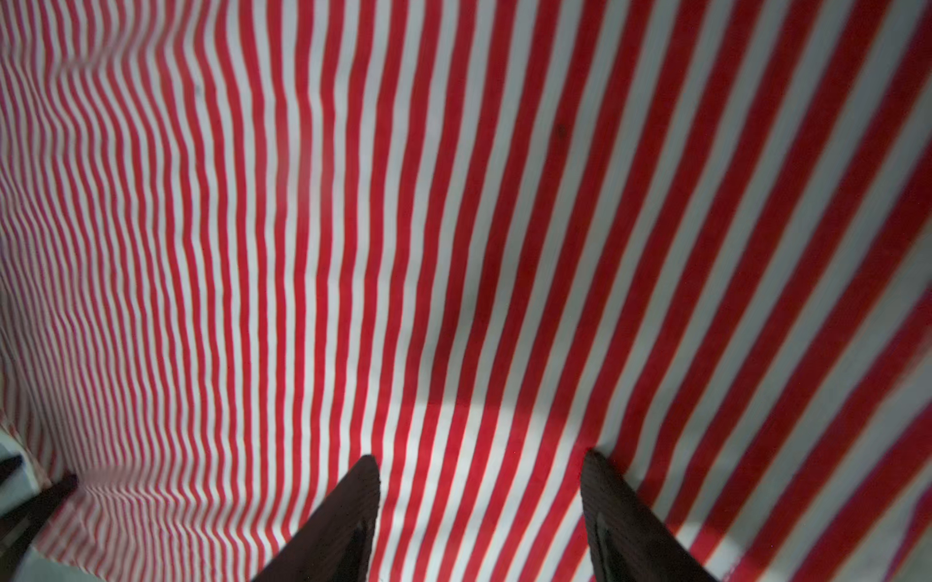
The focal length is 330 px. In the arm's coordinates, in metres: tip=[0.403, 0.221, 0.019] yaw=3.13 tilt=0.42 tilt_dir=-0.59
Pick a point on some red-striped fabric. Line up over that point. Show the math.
Red-striped fabric: at (471, 239)
Going straight down, the gripper lands at: (489, 439)
Error right in the picture: about -0.006 m
Error up in the picture: about 0.061 m
Picture right, in the arm's axes = (cos(yaw), sin(yaw)) = (cos(3.13), sin(3.13)) = (-1.000, 0.012)
Picture up, in the arm's axes = (-sin(yaw), cos(yaw)) = (-0.012, -1.000)
Move = error right * picture right + error up * picture up = -0.006 * (-1.000, 0.012) + 0.061 * (-0.012, -1.000) = (0.005, -0.061) m
Goal = tip + move = (0.403, 0.221) + (0.005, -0.061) = (0.408, 0.160) m
Distance to move = sqrt(0.005^2 + (-0.061)^2) = 0.061 m
Already lined up (within 0.02 m)? 0.061 >= 0.02, so no
